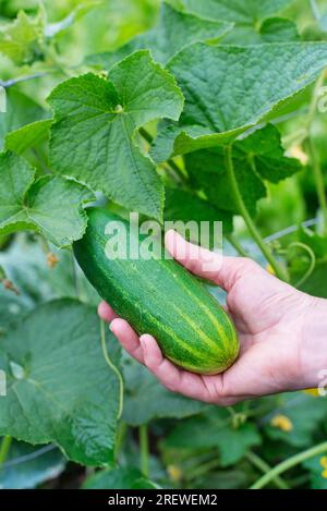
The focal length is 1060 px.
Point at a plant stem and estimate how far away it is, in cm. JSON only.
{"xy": [249, 219], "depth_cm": 78.3}
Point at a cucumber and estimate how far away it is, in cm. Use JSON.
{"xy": [159, 302], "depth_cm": 69.9}
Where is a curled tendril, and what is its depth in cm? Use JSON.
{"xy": [311, 260], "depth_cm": 84.1}
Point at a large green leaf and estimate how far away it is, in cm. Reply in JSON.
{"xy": [114, 130], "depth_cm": 70.8}
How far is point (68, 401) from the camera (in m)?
0.778
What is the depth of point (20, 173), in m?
0.716
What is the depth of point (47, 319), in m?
0.848
